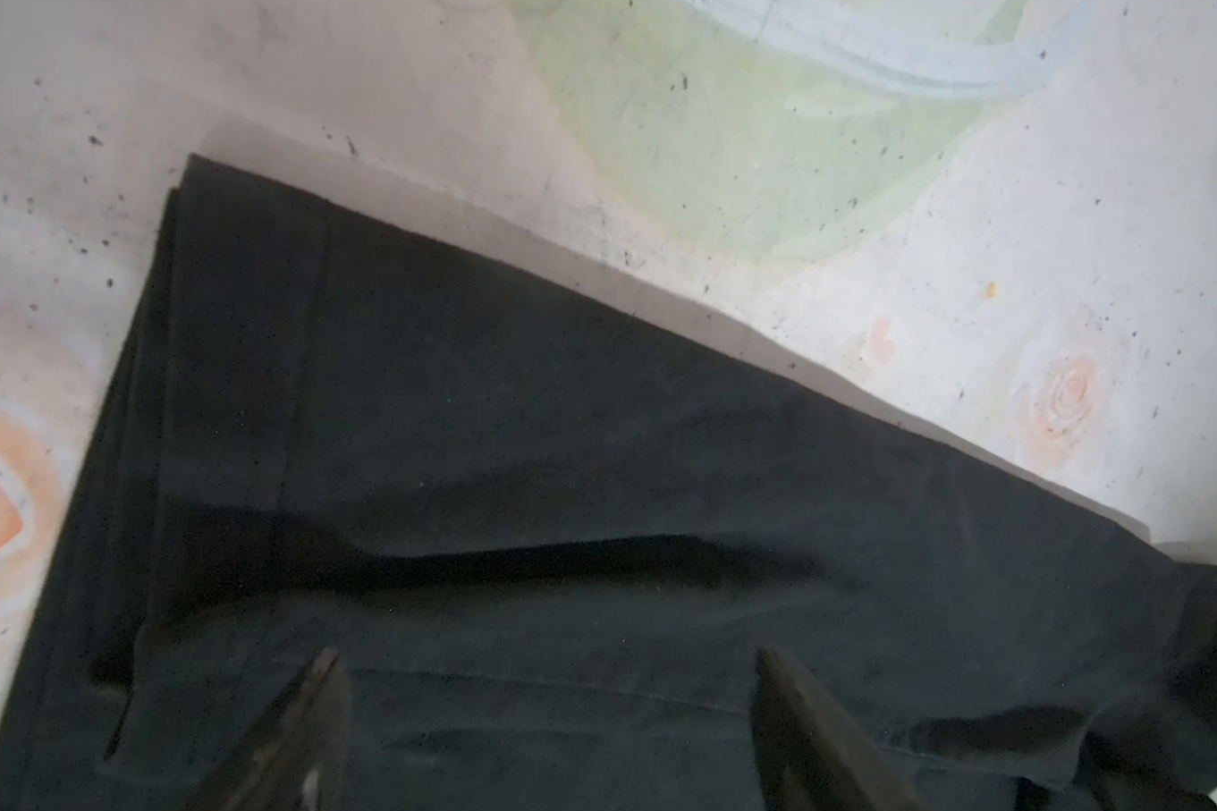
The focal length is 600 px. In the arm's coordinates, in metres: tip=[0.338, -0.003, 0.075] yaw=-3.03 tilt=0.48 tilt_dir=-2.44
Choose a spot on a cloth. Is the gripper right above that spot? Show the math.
Cloth: at (554, 481)
Going straight down, the gripper lands at: (453, 523)
Offset right in the image ~ 0.027 m
Offset up in the image ~ 0.006 m
Image right, in the arm's axes = (cos(yaw), sin(yaw)) = (cos(-3.03), sin(-3.03)) = (-0.994, -0.111)
Image up, in the arm's axes = (-sin(yaw), cos(yaw)) = (0.111, -0.994)
Move = offset right * image right + offset up * image up = 0.027 * (-0.994, -0.111) + 0.006 * (0.111, -0.994) = (-0.026, -0.009) m
New position = tip + move = (0.338, -0.003) + (-0.026, -0.009) = (0.312, -0.012) m
Length of the move = sqrt((-0.026)**2 + (-0.009)**2) = 0.028 m
Lined up (within 0.02 m)? 0.028 >= 0.02, so no
